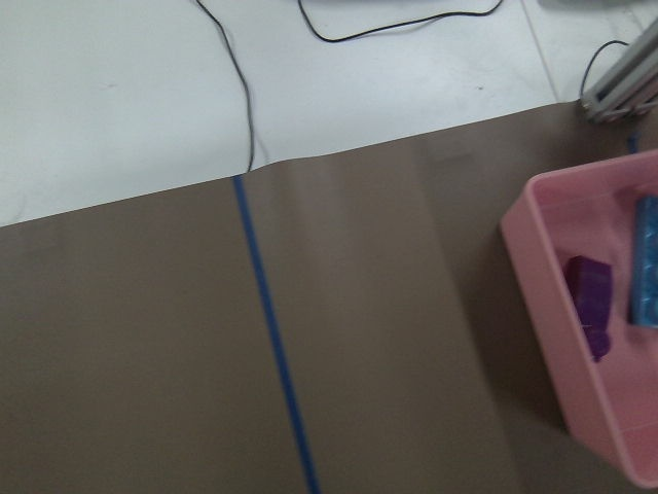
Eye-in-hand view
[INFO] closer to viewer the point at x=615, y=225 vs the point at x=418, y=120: the point at x=615, y=225
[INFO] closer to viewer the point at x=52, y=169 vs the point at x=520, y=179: the point at x=520, y=179
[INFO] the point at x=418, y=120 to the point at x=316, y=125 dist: 129 mm
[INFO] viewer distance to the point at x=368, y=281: 466 mm
